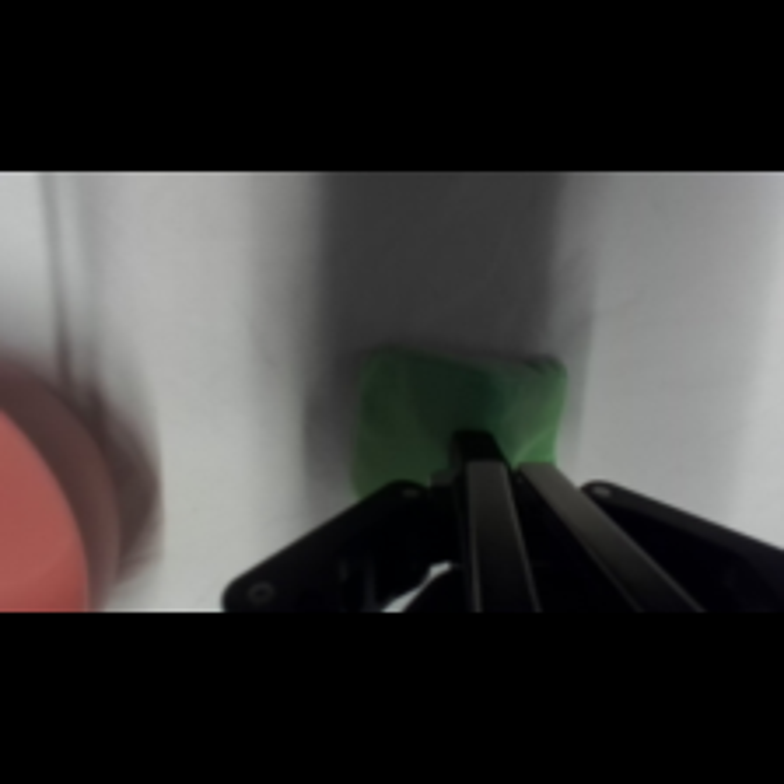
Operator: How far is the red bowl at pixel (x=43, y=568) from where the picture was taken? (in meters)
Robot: around 0.191 meters
